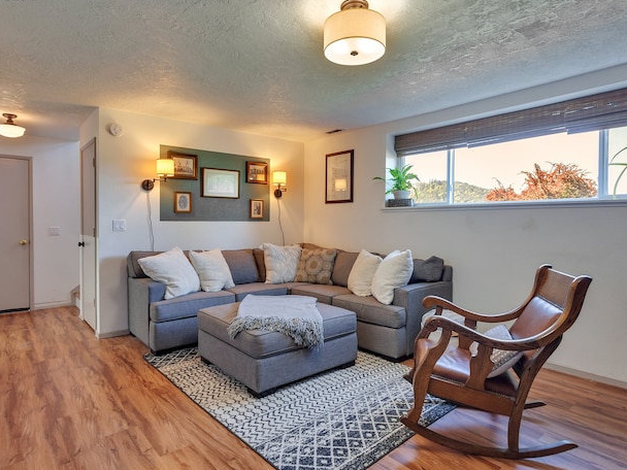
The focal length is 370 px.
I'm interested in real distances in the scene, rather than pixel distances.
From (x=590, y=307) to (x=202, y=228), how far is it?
3.79 metres

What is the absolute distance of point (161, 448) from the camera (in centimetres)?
188

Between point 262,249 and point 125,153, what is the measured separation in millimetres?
1794

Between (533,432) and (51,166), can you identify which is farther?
(51,166)

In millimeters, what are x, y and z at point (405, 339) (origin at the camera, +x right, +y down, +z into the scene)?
(777, 881, 3082)

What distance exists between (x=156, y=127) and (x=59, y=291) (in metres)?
2.84

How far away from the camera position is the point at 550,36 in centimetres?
219

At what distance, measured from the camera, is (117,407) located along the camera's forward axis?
7.55 feet

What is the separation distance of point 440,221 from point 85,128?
157 inches

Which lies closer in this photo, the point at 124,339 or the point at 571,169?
the point at 571,169

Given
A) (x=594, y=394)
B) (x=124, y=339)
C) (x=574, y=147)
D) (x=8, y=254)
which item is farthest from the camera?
(x=8, y=254)

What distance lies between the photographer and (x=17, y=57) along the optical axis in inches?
96.9

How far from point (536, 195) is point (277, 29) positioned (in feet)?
8.40

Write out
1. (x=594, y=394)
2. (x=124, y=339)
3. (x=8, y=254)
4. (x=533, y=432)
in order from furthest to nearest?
(x=8, y=254)
(x=124, y=339)
(x=594, y=394)
(x=533, y=432)

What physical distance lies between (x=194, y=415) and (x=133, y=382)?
737 mm

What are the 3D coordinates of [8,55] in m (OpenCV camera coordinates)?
(-2.00, -1.18, 2.43)

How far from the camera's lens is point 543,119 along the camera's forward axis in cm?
307

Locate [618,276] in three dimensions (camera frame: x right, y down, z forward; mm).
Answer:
(2209, 303, 2636)

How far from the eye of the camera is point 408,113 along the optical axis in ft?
12.5

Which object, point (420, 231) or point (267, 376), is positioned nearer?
point (267, 376)

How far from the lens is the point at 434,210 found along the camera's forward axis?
3718 millimetres

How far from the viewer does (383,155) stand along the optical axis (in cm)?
420

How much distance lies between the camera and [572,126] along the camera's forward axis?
2918 mm
